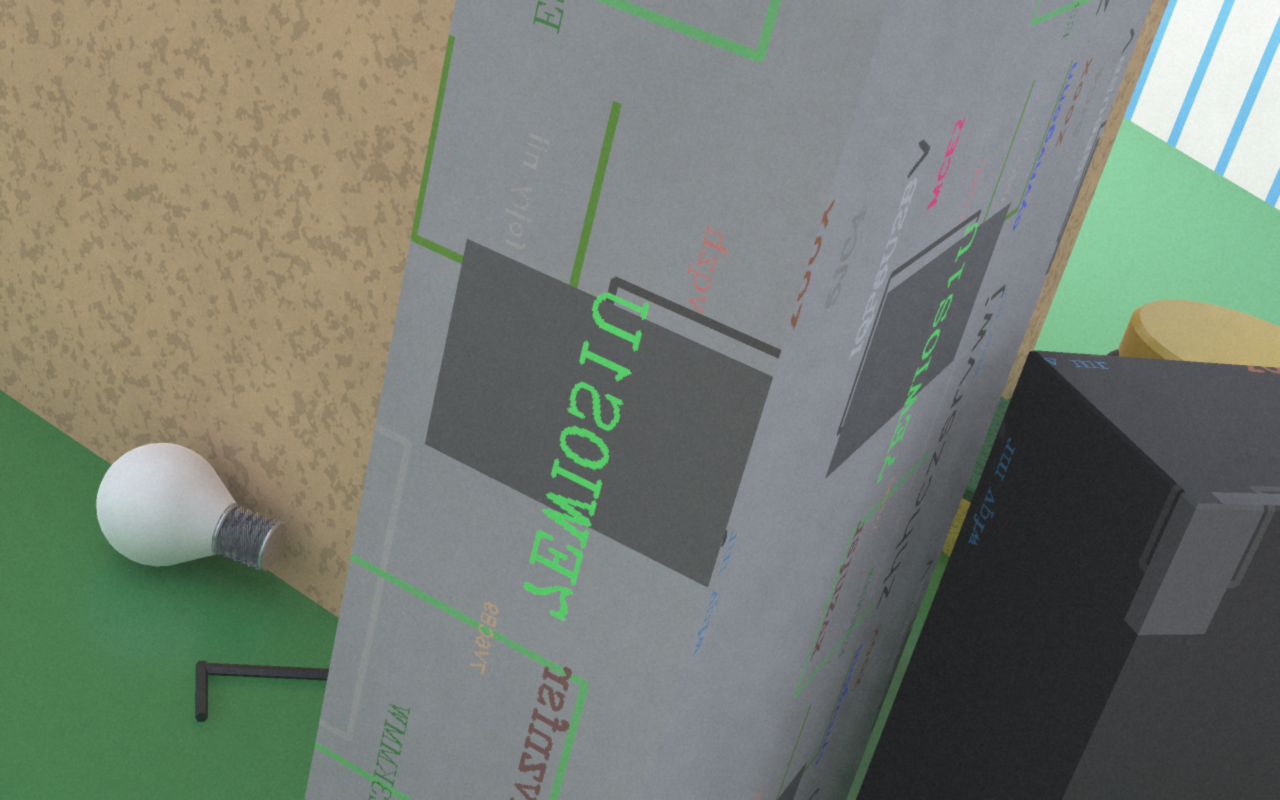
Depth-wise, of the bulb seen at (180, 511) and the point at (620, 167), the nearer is the point at (620, 167).
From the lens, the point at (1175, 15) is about 132 cm away.
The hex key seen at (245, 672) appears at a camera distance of 48 cm.
